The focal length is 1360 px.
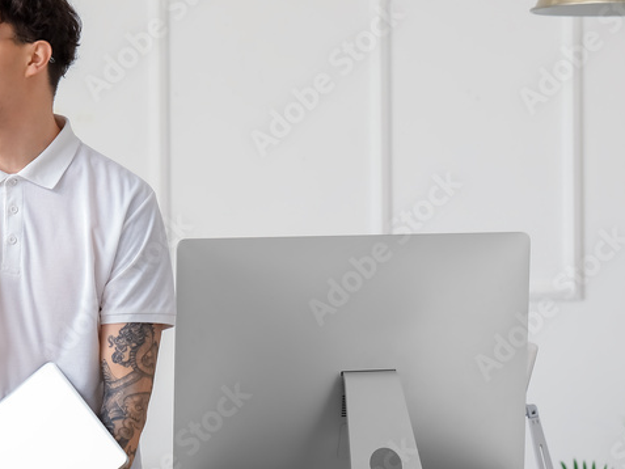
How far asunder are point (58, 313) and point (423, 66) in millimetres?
2138

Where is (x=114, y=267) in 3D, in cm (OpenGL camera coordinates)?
(-28, -5, -191)

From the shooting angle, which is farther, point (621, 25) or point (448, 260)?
point (621, 25)

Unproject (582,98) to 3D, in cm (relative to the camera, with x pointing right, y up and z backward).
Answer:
(75, 38, -384)

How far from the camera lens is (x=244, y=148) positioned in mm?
3804

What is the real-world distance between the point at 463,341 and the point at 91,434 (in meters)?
0.58

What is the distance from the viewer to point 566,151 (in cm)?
383

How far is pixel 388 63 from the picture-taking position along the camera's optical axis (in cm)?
382

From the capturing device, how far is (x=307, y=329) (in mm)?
1959

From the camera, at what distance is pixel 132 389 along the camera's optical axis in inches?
74.1

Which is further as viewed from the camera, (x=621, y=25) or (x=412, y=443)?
(x=621, y=25)

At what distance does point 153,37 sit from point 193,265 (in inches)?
78.8

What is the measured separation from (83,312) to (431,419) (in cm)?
55

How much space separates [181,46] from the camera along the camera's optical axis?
12.5 ft

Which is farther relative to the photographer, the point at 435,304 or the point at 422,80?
the point at 422,80

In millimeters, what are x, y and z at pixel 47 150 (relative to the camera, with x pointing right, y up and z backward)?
(-378, 121, -1923)

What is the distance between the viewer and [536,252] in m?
3.84

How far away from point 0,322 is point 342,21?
2.14m

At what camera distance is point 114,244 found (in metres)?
1.90

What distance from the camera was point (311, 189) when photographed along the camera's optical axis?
12.5 feet

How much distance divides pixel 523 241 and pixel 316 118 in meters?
1.86
